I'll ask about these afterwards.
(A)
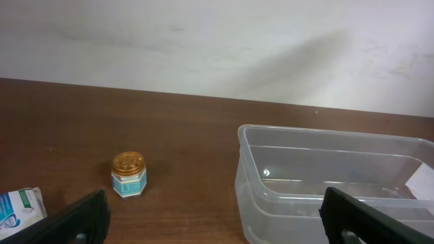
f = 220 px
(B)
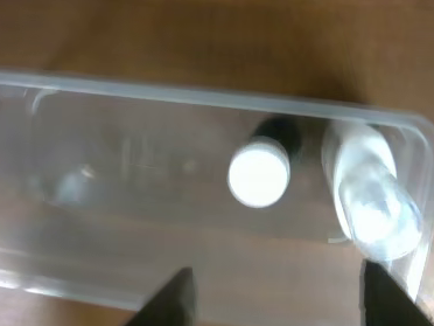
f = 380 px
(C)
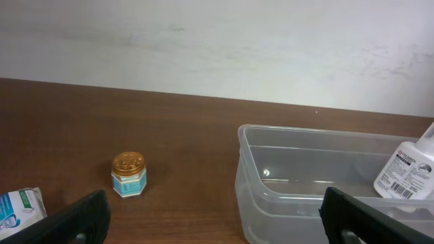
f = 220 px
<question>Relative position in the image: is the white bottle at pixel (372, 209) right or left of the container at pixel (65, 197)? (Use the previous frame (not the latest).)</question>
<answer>right</answer>
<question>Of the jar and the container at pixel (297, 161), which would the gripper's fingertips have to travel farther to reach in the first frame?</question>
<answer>container</answer>
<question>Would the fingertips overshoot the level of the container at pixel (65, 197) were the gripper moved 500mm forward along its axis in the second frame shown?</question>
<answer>Yes</answer>
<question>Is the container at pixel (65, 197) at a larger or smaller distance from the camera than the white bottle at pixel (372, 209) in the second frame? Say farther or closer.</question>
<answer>farther</answer>
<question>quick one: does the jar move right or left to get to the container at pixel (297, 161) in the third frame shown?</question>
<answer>right</answer>
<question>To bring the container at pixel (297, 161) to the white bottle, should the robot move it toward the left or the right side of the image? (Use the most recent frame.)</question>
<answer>right</answer>
